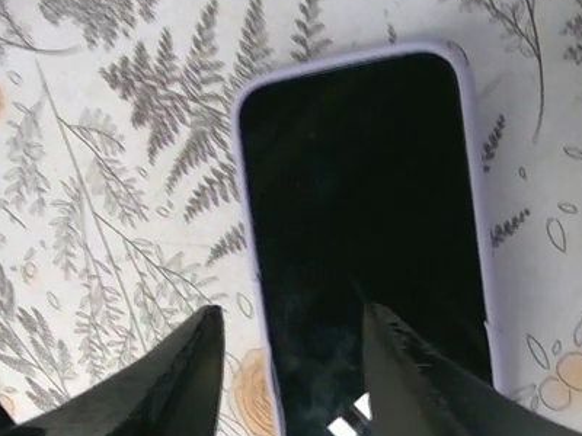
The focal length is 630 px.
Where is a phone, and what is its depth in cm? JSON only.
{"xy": [355, 131], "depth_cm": 18.8}
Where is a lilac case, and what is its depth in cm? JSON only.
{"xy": [322, 66], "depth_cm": 19.0}
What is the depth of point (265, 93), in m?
0.197
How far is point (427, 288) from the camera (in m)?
0.187
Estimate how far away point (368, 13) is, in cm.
19.3
